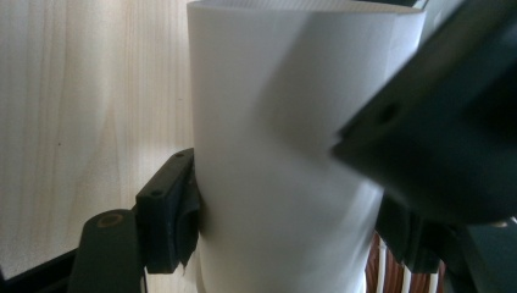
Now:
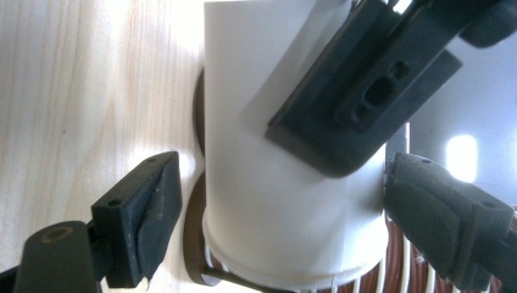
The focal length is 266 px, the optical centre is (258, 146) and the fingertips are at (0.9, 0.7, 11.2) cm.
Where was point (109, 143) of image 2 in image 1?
[110, 152]
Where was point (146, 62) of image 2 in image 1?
[146, 61]
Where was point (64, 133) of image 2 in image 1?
[59, 146]
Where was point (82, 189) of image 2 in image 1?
[83, 204]
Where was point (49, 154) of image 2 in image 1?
[44, 170]
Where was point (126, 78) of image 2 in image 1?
[124, 80]
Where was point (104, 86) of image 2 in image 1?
[100, 90]
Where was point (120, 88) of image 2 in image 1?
[118, 91]
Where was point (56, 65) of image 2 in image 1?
[45, 72]
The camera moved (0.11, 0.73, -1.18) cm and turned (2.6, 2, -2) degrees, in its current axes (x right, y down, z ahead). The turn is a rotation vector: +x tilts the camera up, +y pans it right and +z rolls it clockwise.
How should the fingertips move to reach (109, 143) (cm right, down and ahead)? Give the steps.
Match in image 1: (110, 152)
Lens distortion: small
With the camera's turn undone = (110, 152) rotated by (-2.6, -2, 2) degrees = (97, 159)
Parallax in y = 159 - 143 = 16 px
Pixels from centre = 159 - 146 = 13 px
Depth = (focal length * move down - pixels from centre * move ahead) / parallax = (266 * 0.73 - 13 * (-1.18)) / 16 = (194.18 - (-15.34)) / 16 = 209.52 / 16 = 13.1 cm
Right of the camera = (x - centre x) * depth / focal length = (109 - 258) * 13.1 / 266 = -7.3 cm
Down from the camera = (y - centre y) * depth / focal length = (143 - 146) * 13.1 / 266 = -0.1 cm
Offset = (right, down, depth) - fingertips = (-7.3, -0.1, 13.1) - (0.9, 0.7, 11.2) = (-8.2, -0.8, 1.9) cm
Between the fingers? no
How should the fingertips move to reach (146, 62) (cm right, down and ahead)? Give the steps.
Match in image 1: (146, 61)
Lens distortion: small
With the camera's turn undone = (146, 61) rotated by (-2.6, -2, 2) degrees = (139, 69)
Parallax in x = 139 - 146 = -7 px, too small to triangulate
Estimated depth: about 15.7 cm
Right of the camera = (x - centre x) * depth / focal length = (146 - 258) * 15.7 / 266 = -6.6 cm
Down from the camera = (y - centre y) * depth / focal length = (62 - 146) * 15.7 / 266 = -5.0 cm
Offset = (right, down, depth) - fingertips = (-6.6, -5.0, 15.7) - (0.9, 0.7, 11.2) = (-7.5, -5.7, 4.5) cm
Between the fingers? no
